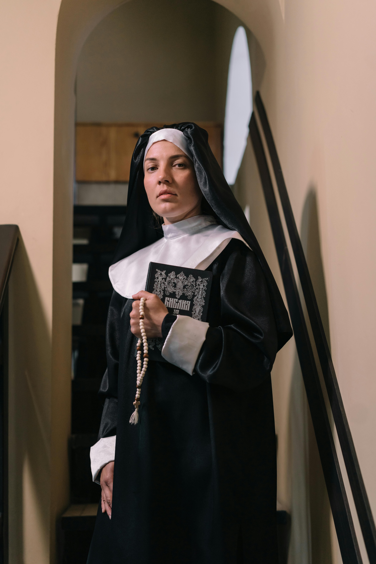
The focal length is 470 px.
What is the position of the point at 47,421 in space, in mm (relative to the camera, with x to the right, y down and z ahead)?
(-519, 516, 1746)

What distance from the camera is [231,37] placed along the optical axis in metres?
4.52

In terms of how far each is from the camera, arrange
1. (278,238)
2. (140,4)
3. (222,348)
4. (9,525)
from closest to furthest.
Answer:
(222,348), (9,525), (278,238), (140,4)

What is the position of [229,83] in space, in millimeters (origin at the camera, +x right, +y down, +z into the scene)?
(423, -2021, 4801)

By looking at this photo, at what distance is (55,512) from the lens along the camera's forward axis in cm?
176

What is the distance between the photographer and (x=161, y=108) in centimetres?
562

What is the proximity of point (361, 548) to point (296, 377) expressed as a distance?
2.55 feet

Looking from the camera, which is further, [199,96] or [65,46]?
[199,96]

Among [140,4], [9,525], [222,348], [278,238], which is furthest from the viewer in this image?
[140,4]

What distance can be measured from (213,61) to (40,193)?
465cm

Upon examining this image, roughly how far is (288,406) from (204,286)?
3.23 ft

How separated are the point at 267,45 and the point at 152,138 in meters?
1.21

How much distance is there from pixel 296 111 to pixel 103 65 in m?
4.51

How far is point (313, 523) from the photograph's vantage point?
1.58 m

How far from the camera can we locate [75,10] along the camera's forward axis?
1963mm

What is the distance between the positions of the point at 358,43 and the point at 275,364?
4.99ft

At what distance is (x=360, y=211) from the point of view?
1.14 meters

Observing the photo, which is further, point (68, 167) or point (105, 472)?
point (68, 167)

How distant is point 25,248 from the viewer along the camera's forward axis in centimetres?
178

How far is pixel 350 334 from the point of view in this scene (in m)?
1.22

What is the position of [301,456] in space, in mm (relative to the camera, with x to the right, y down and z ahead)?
(429, 661, 1789)

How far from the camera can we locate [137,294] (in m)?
1.27

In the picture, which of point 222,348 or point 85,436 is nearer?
point 222,348
